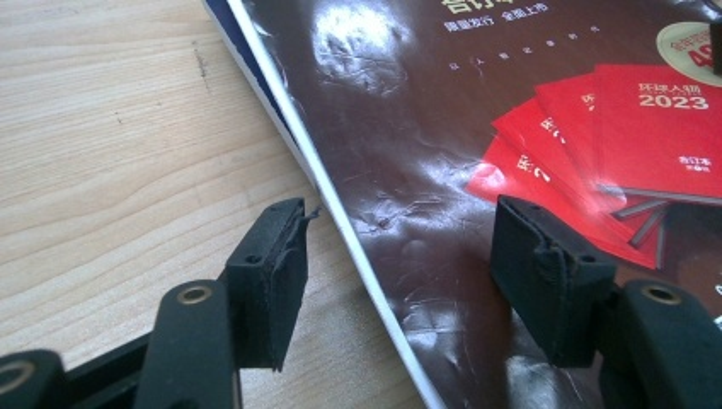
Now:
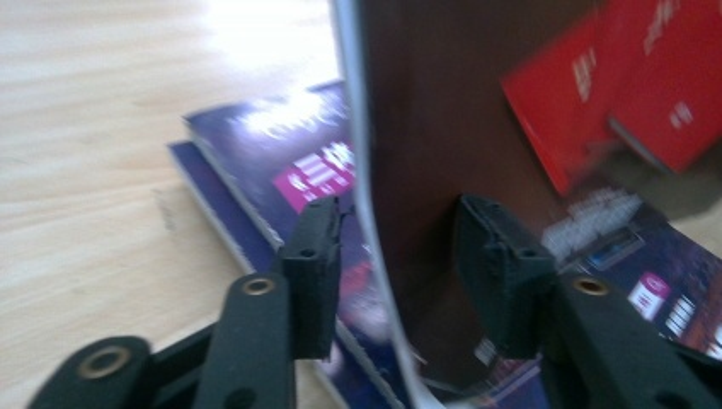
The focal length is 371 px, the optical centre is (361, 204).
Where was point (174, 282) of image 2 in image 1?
[204, 121]
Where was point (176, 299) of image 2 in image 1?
[204, 135]
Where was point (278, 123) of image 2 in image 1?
out of view
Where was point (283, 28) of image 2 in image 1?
out of view
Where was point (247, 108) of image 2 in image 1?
out of view
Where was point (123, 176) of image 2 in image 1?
[165, 28]
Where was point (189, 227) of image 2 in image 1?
[222, 76]
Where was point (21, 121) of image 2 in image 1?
out of view
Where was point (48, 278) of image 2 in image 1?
[96, 109]
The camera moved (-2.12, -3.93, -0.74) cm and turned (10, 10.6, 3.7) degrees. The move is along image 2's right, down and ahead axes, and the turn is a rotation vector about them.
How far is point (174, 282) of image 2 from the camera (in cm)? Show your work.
Same point in image 1: (204, 121)
Lens distortion: small
Corrected for the turn = (204, 121) rotated by (-10, -10.6, -3.7) degrees = (116, 196)
Disparity in y = 196 − 282 = -86 px
Pixels from centre = 196 − 204 = -8 px
Depth = (focal length × move down − pixels from centre × move ahead) / disparity = (371 × (-3.93) − (-8) × (-0.74)) / (-86) = (-1458.03 − 5.92) / (-86) = -1463.95 / (-86) = 17.0 cm
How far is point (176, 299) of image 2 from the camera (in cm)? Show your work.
Same point in image 1: (204, 135)
Lens distortion: small
Corrected for the turn = (204, 135) rotated by (-10, -10.6, -3.7) degrees = (116, 210)
Disparity in y = 210 − 299 = -89 px
Pixels from centre = 210 − 204 = 6 px
Depth = (focal length × move down − pixels from centre × move ahead) / disparity = (371 × (-3.93) − 6 × (-0.74)) / (-89) = (-1458.03 − (-4.44)) / (-89) = -1453.59 / (-89) = 16.3 cm
